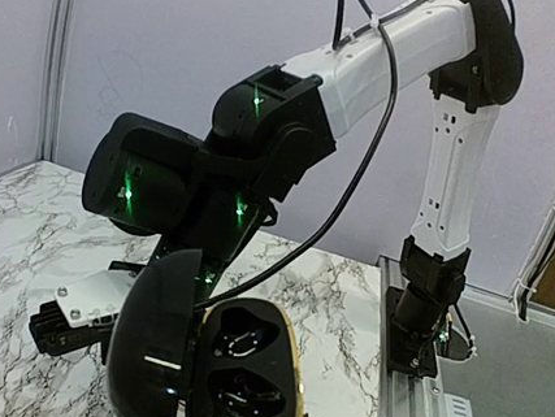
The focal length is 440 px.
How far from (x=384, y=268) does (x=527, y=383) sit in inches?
12.54

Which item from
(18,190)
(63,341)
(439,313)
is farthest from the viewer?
(18,190)

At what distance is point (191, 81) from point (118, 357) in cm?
73.7

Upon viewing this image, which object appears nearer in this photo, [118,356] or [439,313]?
[118,356]

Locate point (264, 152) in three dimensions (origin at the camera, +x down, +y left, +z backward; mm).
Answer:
(-37, 8, -287)

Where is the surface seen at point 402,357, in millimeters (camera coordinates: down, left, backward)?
(186, -159, -517)

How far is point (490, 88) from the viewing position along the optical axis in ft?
1.229

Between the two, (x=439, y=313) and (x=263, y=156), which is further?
(x=439, y=313)

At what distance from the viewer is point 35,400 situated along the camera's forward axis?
32.9 centimetres

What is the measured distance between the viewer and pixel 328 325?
561 millimetres

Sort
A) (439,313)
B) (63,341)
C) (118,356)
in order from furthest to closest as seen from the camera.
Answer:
(439,313)
(63,341)
(118,356)

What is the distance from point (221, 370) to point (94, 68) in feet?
2.786

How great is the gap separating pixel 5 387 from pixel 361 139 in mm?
632

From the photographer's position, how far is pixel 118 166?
25.2cm

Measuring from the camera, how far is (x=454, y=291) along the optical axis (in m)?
0.518

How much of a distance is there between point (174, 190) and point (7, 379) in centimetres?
26.1

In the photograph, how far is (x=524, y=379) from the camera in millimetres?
538

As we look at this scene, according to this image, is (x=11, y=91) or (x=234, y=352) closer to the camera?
(x=234, y=352)

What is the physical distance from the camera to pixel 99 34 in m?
0.768

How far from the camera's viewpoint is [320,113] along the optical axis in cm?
30.0

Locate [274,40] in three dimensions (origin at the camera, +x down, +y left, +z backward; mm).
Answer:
(-285, 1, -711)

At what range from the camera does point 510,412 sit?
0.472 metres

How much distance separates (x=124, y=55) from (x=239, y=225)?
0.615 meters
